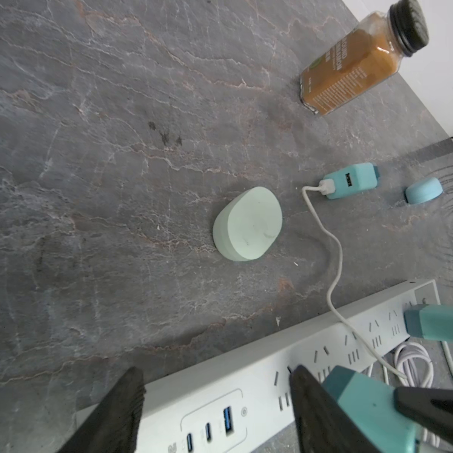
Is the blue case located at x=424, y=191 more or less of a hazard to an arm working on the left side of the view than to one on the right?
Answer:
Less.
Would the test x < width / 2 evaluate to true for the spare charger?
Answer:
No.
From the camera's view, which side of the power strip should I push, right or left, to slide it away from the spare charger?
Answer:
Right.
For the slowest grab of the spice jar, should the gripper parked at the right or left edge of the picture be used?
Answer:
Left.
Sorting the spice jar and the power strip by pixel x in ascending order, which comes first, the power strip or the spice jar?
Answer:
The power strip.
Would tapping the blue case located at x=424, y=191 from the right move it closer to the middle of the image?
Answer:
Yes.
